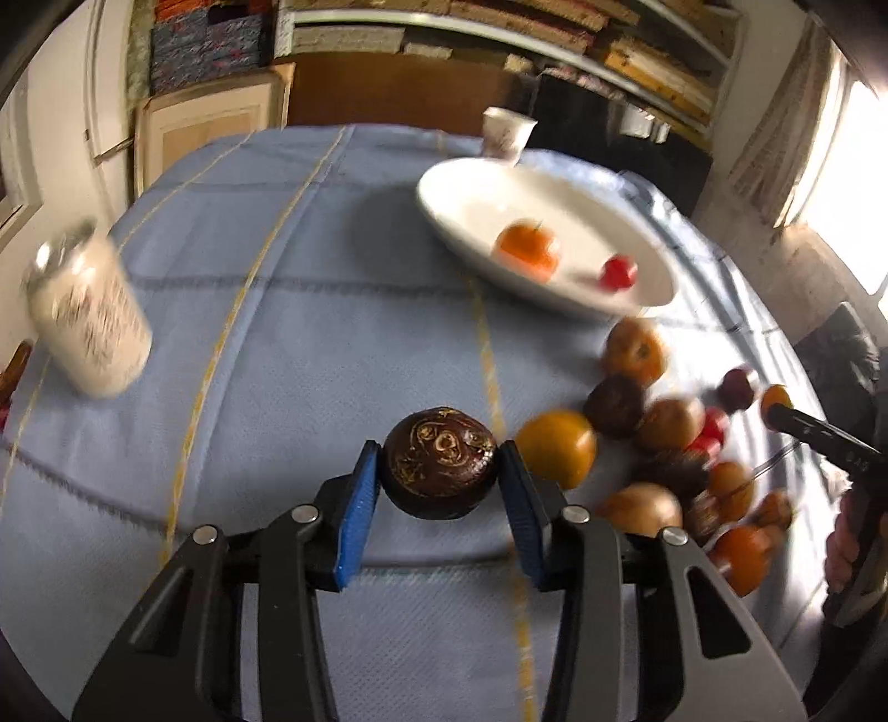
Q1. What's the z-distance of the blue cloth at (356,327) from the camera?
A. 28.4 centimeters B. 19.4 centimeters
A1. B.

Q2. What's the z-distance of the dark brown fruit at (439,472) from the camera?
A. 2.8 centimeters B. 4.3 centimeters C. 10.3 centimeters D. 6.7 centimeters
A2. C.

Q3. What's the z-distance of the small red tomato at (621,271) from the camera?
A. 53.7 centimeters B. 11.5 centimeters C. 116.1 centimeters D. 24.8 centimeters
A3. D.

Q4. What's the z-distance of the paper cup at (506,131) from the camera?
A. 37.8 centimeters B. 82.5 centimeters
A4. A.

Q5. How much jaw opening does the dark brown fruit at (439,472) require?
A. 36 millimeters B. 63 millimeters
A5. A.

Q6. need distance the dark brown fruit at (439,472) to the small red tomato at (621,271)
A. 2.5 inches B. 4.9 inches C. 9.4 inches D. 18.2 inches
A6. C.

